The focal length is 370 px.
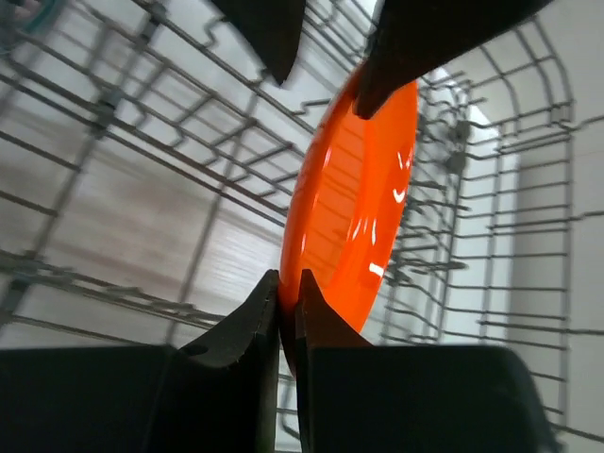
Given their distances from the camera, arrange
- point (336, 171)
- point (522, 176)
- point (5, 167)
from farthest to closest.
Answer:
point (522, 176) > point (5, 167) > point (336, 171)

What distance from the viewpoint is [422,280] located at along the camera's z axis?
1.587 ft

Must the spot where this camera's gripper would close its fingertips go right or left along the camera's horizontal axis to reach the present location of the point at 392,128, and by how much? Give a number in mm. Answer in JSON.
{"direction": "right", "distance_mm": 50}

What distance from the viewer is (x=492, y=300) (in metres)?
0.621

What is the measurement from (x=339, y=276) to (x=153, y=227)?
0.158 m

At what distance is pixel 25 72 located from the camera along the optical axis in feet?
0.731

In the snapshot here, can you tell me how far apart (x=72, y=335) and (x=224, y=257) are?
0.393 feet

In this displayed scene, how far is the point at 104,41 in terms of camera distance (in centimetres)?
25.8

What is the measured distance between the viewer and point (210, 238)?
30.5cm

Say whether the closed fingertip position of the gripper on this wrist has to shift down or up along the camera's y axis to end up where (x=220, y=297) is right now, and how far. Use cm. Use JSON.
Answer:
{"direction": "down", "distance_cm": 3.7}

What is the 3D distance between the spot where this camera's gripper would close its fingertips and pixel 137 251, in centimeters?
16.4

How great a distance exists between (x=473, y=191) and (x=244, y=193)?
0.421 metres

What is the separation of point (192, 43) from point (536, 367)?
0.696m

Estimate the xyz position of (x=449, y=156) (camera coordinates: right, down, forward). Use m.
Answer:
(0.207, -0.104, 0.527)

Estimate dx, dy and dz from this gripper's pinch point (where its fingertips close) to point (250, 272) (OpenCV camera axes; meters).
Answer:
(-0.041, 0.018, 0.178)

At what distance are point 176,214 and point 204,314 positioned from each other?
82mm

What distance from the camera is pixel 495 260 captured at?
2.108ft

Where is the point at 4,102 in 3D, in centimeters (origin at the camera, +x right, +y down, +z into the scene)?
(-18.0, -7.6, 22.1)

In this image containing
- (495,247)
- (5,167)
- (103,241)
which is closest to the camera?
(5,167)

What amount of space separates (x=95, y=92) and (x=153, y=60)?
0.051 m

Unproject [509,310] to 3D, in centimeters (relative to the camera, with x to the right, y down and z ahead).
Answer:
(37.2, 14.8, 67.1)

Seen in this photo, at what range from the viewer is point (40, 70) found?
234 mm

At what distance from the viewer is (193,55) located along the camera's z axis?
299 millimetres

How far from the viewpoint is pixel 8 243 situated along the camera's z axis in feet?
0.719

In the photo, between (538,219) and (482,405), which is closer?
(482,405)

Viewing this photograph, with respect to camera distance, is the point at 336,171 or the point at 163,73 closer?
the point at 336,171

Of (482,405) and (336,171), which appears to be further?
(336,171)
